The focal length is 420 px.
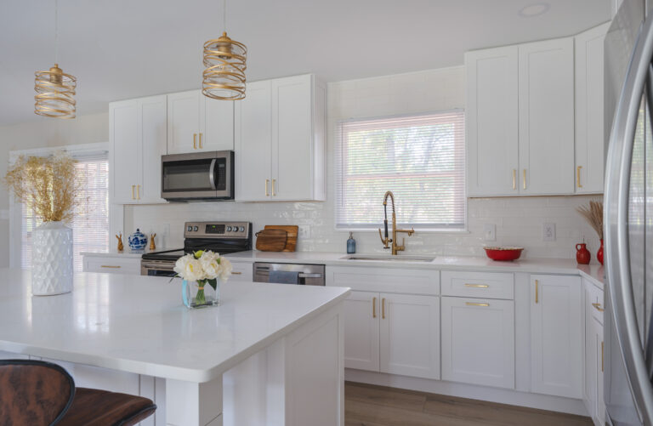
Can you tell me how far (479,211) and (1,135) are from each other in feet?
19.7

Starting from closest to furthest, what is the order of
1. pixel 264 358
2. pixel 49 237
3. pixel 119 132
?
pixel 264 358
pixel 49 237
pixel 119 132

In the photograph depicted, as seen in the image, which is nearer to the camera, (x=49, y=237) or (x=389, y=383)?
(x=49, y=237)

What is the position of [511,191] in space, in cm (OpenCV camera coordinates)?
(132, -15, 296)

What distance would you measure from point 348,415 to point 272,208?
2.03 meters

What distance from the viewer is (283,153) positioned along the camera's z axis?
3.62 m

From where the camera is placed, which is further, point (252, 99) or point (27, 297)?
point (252, 99)

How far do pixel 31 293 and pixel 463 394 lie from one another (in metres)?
2.64

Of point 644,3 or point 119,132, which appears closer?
point 644,3

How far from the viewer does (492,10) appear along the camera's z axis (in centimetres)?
249

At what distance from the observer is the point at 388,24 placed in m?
2.67

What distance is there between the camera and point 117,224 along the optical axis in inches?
185

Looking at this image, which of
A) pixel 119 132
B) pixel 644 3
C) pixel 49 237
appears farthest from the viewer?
pixel 119 132

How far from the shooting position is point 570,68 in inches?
111

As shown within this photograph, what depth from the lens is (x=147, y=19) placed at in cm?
257

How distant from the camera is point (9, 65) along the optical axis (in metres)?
3.34

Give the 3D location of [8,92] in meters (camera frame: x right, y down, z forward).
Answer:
(-3.08, -1.17, 4.04)

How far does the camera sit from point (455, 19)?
2.61 meters

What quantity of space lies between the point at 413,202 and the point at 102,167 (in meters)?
3.64

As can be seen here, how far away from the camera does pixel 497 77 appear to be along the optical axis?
2990 mm

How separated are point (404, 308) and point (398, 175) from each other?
1219mm

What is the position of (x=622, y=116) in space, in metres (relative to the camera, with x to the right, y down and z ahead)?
(0.56, -0.18, 0.79)

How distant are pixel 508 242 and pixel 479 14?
1690mm
